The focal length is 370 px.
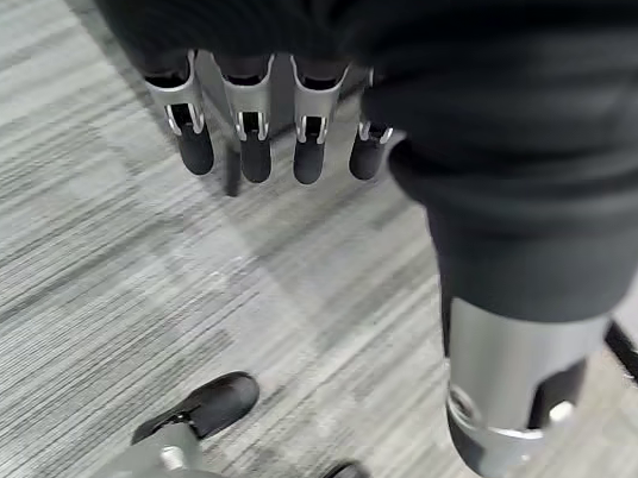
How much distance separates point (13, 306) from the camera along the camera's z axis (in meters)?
0.525

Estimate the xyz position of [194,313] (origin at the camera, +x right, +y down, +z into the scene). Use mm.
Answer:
(-199, 119, 581)

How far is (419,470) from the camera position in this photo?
23.20 inches

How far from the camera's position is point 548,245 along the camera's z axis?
0.050 metres

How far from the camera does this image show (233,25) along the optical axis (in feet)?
0.227

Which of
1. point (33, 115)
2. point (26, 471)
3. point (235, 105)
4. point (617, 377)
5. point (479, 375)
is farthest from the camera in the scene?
point (617, 377)

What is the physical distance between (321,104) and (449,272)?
0.099 meters

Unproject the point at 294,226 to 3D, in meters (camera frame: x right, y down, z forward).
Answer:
(-0.044, -0.022, 0.659)

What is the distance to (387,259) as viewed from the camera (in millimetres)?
685

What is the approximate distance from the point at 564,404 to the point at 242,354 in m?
0.565

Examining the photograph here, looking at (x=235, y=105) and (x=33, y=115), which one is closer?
(x=235, y=105)

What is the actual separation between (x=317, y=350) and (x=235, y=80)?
1.738 ft

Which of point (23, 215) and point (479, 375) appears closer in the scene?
point (479, 375)

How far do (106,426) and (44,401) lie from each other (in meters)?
0.093

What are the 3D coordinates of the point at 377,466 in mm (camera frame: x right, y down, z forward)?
(93, 362, 576)

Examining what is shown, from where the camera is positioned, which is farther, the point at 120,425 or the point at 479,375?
the point at 120,425

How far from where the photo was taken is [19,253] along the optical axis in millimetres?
545

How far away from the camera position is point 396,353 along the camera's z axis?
25.13 inches

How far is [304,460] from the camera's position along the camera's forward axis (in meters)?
0.555

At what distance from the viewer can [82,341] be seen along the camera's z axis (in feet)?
1.751

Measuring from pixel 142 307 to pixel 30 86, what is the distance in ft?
1.366

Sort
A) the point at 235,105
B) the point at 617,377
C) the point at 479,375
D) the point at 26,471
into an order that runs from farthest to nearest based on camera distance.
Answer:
the point at 617,377
the point at 26,471
the point at 235,105
the point at 479,375

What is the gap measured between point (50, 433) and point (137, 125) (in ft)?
1.618
